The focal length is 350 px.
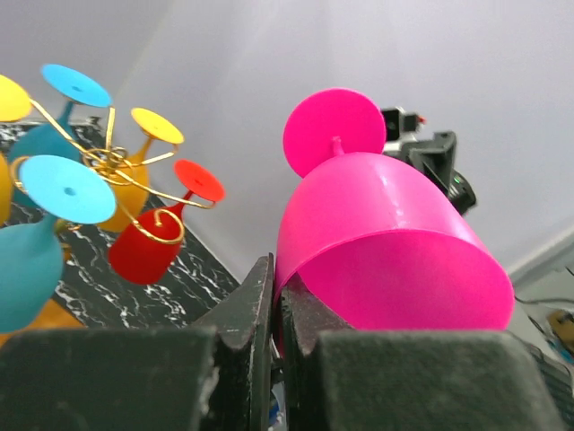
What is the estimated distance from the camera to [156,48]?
3.029 ft

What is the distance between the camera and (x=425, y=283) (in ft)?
0.506

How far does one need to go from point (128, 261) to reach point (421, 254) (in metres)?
0.402

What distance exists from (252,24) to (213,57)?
0.415 ft

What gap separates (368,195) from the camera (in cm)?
11.7

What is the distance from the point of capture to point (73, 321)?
0.543 meters

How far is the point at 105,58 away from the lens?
87.3 centimetres

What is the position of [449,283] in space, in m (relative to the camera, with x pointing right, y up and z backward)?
(0.070, -0.027, -0.145)

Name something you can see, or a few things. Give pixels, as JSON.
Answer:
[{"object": "pink wine glass", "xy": [387, 243]}]

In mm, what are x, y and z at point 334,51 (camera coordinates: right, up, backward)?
(117, 361, -761)

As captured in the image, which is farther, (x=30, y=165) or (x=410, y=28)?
(x=410, y=28)

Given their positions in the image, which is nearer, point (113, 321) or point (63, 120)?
point (63, 120)

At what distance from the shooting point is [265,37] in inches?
31.81

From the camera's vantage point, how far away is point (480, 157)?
71.7 centimetres

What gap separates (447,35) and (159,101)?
0.713 m

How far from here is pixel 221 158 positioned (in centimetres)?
92.3

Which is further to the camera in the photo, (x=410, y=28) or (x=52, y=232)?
(x=410, y=28)

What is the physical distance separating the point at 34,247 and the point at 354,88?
0.670 meters
